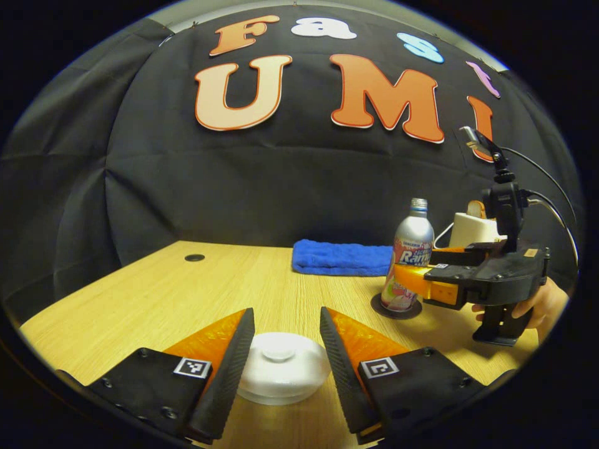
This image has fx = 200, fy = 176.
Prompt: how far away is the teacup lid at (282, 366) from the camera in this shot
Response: 101 millimeters.

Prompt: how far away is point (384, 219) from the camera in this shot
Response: 577 millimeters.

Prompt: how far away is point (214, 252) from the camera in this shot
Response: 543 millimeters.

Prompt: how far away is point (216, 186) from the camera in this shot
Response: 556 millimeters.

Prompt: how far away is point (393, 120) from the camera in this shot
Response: 458 millimeters.

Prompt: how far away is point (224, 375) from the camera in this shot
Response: 61 millimeters.

